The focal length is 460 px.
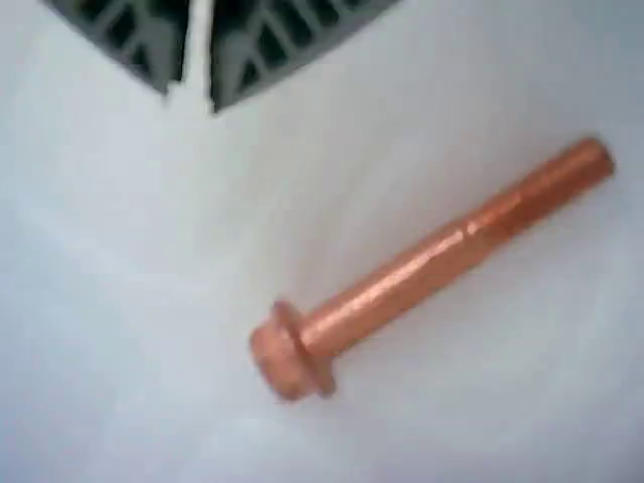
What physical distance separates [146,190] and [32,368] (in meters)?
0.087

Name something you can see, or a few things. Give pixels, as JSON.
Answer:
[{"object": "lone bolt", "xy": [433, 266]}]

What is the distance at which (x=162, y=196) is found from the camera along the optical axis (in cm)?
21.3

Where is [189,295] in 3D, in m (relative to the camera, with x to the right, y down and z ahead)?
(-0.056, 0.027, 0.203)

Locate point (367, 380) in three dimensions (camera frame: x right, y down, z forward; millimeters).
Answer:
(23, 66, 207)

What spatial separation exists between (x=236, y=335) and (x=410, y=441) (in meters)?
0.090

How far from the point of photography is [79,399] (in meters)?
0.185

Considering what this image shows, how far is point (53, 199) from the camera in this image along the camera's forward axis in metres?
0.204

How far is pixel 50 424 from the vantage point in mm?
181

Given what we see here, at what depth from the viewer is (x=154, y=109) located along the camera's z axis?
0.223 m

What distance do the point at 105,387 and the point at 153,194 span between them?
0.085 metres

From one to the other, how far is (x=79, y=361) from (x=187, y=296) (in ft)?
0.162

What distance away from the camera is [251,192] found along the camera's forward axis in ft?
0.724

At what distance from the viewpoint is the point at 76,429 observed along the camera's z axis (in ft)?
0.597

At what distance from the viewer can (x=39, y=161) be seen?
0.678ft
